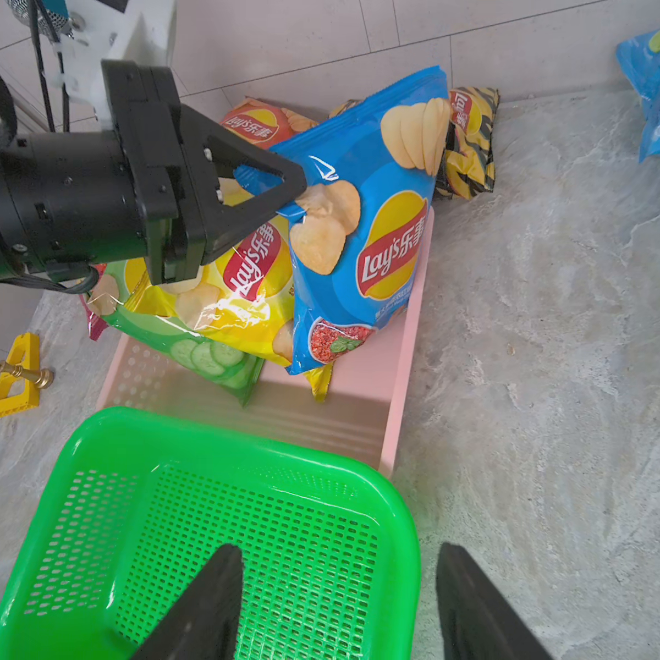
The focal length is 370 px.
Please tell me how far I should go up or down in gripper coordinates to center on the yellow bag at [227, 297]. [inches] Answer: Down: 1 in
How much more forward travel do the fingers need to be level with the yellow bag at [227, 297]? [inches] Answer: 11 in
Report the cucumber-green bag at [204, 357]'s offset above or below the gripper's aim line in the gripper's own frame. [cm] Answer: Down: 10 cm
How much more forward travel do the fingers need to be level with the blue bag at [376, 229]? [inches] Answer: 8 in
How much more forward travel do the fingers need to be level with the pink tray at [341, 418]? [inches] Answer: 11 in
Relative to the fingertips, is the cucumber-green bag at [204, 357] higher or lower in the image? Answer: Higher
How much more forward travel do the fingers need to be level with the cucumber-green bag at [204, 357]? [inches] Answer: 11 in
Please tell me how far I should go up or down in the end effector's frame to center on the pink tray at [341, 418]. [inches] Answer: Down: 6 in
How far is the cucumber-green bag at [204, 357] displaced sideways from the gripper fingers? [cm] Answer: Left: 15 cm
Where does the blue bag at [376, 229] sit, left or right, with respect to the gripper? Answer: Right
